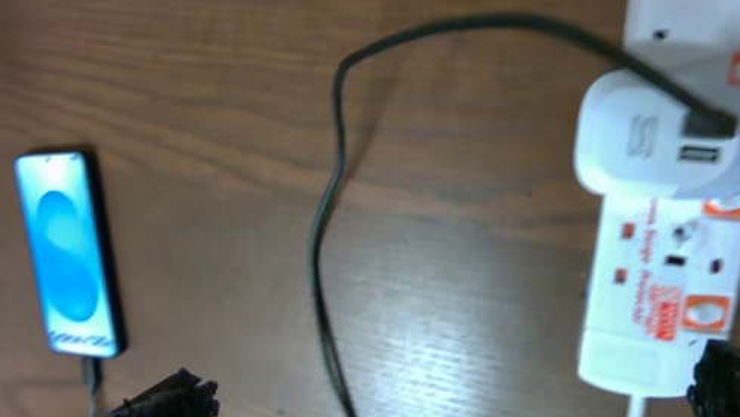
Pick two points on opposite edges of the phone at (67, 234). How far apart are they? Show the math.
Real size ≈ 16.0 cm
Endpoints: (54, 149), (86, 355)
Apparent size = √((86 - 54)² + (355 - 149)²) = 208 px
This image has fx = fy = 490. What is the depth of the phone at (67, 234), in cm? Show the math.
Depth = focal length × real size / apparent size = 490 × 16.0 / 208 = 37.7 cm
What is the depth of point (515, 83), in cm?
25.8
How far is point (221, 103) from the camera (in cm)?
31.3
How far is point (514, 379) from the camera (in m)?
0.29
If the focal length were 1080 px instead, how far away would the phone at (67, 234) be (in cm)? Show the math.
Depth = focal length × real size / apparent size = 1080 × 16.0 / 208 = 83.1 cm
